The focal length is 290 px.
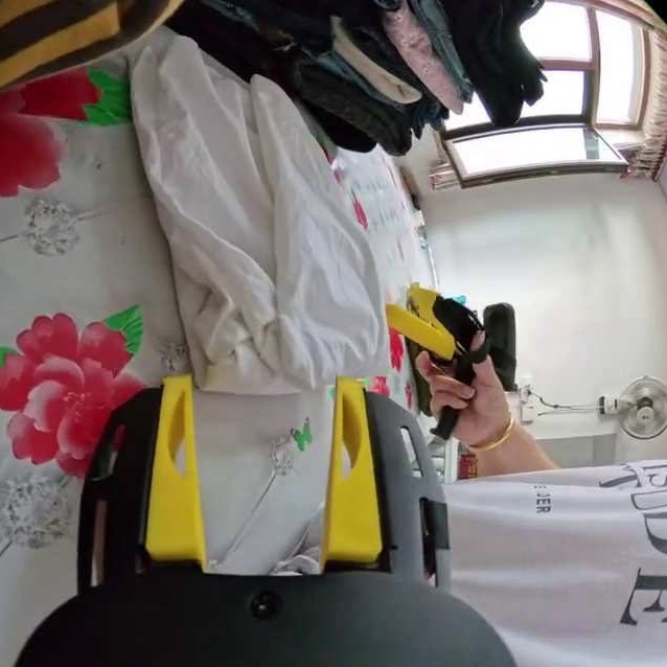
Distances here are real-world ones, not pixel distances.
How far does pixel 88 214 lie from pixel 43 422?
12.5 cm

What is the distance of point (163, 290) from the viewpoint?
17.9cm

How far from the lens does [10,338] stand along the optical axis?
83 millimetres

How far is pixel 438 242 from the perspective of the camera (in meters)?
2.629

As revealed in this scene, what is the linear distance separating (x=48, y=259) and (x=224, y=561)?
0.234 metres

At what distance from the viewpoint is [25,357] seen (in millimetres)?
89

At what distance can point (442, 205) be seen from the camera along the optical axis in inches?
102.79

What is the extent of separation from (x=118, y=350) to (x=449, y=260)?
110.19 inches

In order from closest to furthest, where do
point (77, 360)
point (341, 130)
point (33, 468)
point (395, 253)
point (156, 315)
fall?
point (33, 468), point (77, 360), point (156, 315), point (341, 130), point (395, 253)

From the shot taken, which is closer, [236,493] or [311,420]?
[236,493]

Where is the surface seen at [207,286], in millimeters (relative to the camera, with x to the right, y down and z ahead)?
(-83, -33, 185)

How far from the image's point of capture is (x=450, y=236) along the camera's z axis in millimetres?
2589

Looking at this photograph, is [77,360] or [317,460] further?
[317,460]

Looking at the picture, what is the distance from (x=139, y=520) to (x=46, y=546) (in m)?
0.102

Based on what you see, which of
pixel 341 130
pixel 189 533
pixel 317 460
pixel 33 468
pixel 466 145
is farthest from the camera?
pixel 466 145

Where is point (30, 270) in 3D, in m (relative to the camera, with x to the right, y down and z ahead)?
(-0.151, -0.041, 0.097)

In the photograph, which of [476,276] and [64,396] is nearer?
[64,396]

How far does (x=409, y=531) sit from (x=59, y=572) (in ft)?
0.532

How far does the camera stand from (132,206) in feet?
0.531

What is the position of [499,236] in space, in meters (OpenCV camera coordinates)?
(1.491, -0.879, 2.406)

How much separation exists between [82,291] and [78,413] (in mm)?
69

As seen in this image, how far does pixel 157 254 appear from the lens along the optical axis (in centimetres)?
17.7

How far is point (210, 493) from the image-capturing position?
17.0 centimetres
